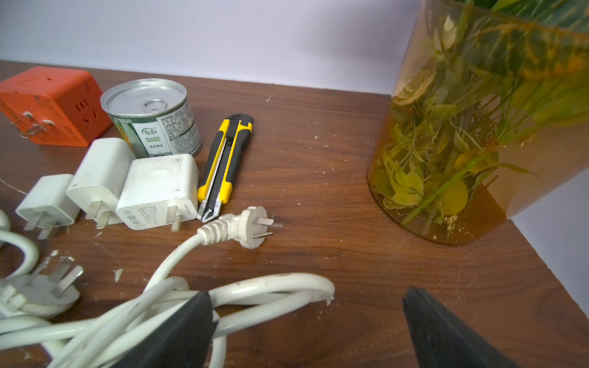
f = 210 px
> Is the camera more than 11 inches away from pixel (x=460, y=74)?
no
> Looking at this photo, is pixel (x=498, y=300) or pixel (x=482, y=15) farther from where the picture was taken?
pixel (x=498, y=300)
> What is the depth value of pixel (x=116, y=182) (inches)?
7.1 inches
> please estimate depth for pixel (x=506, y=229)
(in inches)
9.5 inches
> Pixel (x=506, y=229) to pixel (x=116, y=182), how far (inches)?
16.1 inches
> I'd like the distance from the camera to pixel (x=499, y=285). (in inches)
7.6 inches
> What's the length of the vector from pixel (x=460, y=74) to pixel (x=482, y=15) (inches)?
1.1 inches
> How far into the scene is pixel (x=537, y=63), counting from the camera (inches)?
4.3 inches
